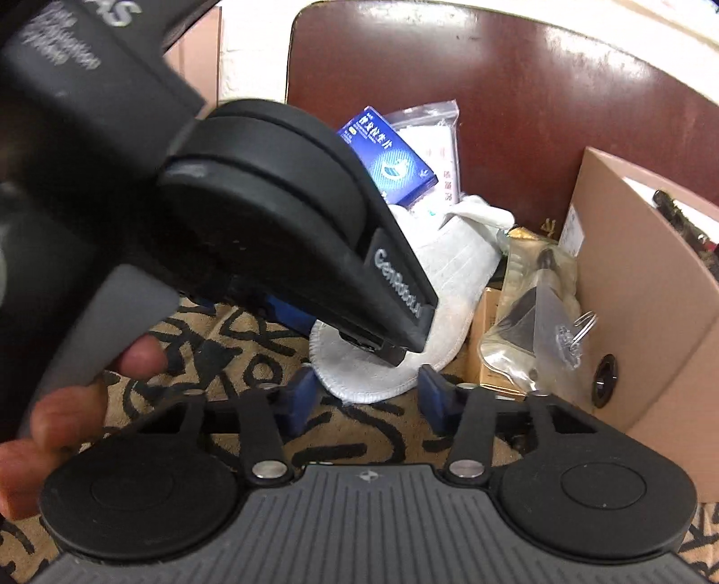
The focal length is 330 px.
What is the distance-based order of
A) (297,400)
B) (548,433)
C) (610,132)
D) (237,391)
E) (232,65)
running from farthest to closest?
(232,65) > (610,132) > (237,391) > (297,400) > (548,433)

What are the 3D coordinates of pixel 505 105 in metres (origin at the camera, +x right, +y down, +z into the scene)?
(0.132, -0.179, 0.270)

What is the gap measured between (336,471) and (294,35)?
0.425 meters

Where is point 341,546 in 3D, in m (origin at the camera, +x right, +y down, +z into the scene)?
(-0.004, 0.037, 0.039)

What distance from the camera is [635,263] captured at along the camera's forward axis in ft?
0.400

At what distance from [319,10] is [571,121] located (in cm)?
29.8

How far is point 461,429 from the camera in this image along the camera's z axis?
7.1 centimetres

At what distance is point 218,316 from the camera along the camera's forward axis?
0.196 meters

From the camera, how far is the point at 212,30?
31.3cm

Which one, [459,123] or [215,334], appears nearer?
[215,334]

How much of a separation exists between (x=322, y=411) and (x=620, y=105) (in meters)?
0.361

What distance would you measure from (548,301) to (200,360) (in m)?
0.189

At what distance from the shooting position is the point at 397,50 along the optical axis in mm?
280

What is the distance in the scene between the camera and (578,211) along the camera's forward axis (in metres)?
0.246

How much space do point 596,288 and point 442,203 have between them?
0.157 m

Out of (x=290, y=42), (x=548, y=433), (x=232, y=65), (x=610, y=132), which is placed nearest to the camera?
(x=548, y=433)

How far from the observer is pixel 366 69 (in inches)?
11.85

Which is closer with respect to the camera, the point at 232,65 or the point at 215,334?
the point at 215,334

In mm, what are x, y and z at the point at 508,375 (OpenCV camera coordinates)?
(61, 37, 134)

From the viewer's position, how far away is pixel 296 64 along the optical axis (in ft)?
1.058

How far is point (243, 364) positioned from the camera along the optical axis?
6.62 inches

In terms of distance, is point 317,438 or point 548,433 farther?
point 317,438
